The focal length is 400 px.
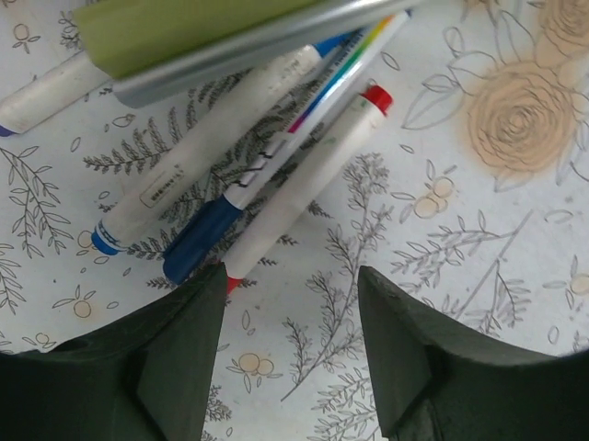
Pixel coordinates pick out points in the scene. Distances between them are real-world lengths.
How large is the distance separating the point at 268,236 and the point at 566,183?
0.400 feet

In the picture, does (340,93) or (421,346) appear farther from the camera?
(340,93)

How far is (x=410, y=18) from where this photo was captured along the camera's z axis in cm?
14.4

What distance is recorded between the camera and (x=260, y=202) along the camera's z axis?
16.4 cm

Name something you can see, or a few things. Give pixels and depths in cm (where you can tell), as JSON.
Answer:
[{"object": "olive-green tray", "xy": [181, 28], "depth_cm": 7.8}, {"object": "red cap", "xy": [233, 283]}]

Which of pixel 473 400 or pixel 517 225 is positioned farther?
pixel 517 225

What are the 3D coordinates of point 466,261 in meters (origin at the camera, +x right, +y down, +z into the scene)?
(0.073, 0.017, 0.167)

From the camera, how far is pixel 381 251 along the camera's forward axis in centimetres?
16.7

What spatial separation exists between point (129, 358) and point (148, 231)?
110 mm

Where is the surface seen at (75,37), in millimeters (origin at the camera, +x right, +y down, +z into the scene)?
(-83, -70, 150)

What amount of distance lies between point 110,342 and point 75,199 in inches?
4.39

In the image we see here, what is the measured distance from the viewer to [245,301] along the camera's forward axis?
17.5cm

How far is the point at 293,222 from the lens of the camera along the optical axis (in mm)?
163

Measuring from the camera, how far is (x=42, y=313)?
180 millimetres

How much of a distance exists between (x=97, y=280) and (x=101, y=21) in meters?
0.128

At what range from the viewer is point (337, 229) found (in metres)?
0.165

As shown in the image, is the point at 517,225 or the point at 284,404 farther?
the point at 284,404

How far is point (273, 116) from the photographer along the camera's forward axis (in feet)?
0.507
